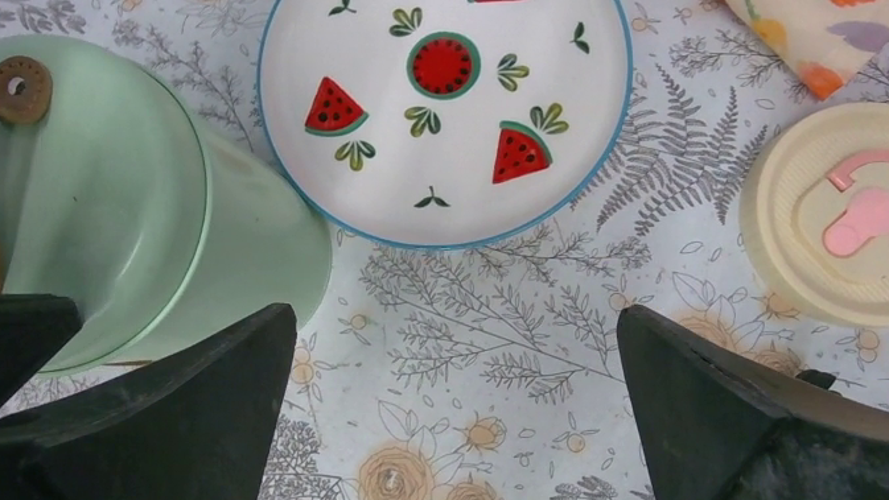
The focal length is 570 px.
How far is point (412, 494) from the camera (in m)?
0.299
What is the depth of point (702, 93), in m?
0.318
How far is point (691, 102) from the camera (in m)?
0.318
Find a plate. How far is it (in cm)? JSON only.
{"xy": [447, 52], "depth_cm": 32.5}
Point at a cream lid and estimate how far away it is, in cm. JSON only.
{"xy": [867, 202], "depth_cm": 28.4}
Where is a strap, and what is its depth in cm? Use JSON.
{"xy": [19, 85], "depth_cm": 16.8}
